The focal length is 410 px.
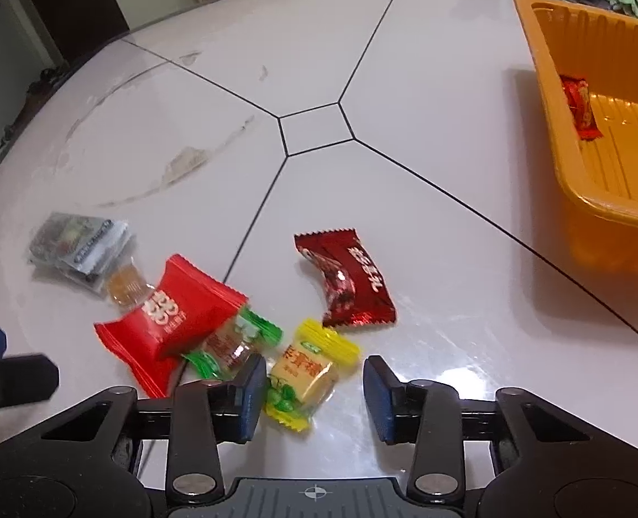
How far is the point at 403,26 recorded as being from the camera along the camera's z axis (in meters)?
0.34

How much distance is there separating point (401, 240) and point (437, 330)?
0.173ft

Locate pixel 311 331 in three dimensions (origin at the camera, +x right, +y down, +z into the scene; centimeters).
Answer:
(-0.3, 3.1, 17.6)

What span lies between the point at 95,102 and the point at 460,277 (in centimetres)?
40.3

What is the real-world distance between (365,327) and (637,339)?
138 mm

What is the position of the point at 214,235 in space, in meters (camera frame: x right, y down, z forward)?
(-0.060, -0.014, 0.235)

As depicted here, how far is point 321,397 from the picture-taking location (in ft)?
0.55

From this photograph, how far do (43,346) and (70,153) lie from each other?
0.20 metres

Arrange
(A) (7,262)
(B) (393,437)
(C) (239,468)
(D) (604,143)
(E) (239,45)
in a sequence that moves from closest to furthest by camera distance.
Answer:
(B) (393,437) → (C) (239,468) → (D) (604,143) → (A) (7,262) → (E) (239,45)

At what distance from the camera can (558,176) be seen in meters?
0.13

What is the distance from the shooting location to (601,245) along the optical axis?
0.16 metres

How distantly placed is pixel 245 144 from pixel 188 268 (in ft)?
0.37

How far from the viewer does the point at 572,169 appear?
0.13 metres

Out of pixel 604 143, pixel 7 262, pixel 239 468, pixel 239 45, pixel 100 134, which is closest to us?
pixel 239 468

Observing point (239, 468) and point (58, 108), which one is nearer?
point (239, 468)

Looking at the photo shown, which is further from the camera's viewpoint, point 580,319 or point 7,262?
point 7,262

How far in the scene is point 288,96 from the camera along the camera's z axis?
0.30 metres

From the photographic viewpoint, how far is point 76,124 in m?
0.36

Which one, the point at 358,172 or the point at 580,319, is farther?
the point at 358,172

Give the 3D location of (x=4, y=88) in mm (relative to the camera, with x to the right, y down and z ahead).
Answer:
(-1963, -1076, 1866)

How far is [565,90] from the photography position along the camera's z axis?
21.9 cm

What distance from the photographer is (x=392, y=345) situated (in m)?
0.18

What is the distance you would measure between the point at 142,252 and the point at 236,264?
0.220 ft
